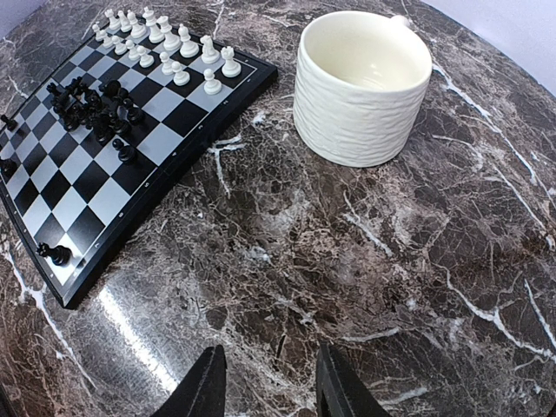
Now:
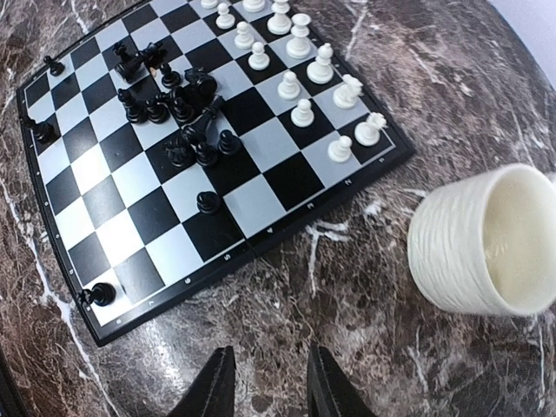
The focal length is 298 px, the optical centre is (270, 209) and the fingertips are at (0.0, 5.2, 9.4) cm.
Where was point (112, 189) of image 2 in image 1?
[60, 178]
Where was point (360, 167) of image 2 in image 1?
[232, 90]
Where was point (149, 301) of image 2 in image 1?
[95, 244]
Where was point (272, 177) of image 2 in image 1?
[169, 121]
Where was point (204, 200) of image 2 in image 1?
[119, 149]
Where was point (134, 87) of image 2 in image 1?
[67, 111]
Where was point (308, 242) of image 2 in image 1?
[212, 158]
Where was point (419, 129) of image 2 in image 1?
[282, 58]
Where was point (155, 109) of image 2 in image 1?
[81, 113]
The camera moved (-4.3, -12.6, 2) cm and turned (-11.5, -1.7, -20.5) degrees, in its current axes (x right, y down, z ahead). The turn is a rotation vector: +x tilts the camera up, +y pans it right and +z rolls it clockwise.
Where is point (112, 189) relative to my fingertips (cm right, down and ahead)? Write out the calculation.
Match in image 1: (60, 178)
Lens distortion: too large to triangulate
Estimated depth ≈ 20.2 cm
Right of the camera ≈ -11.8 cm
Down from the camera ≈ -1.4 cm
Offset = (right, down, depth) - fingertips = (-11.8, -1.4, 20.2) - (0.0, 5.2, 9.4) = (-11.8, -6.6, 10.8) cm
Between the fingers? no
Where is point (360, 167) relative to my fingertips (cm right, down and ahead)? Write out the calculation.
Match in image 1: (232, 90)
Lens distortion: small
With the camera's turn undone = (232, 90) rotated by (11.5, 1.7, 20.5) degrees = (297, 10)
Parallax in y = 10 - 167 = -157 px
Pixels from centre = 10 - 209 = -199 px
Depth = (focal length · move down - pixels from centre · move ahead) / parallax = (298 · (-12.6) - (-199) · 2) / (-157) = (-3754.8 - (-398)) / (-157) = -3356.8 / (-157) = 21.4 cm
Right of the camera ≈ 6.7 cm
Down from the camera ≈ -3.1 cm
Offset = (right, down, depth) - fingertips = (6.7, -3.1, 21.4) - (0.0, 5.2, 9.4) = (6.7, -8.3, 12.0) cm
Between the fingers? no
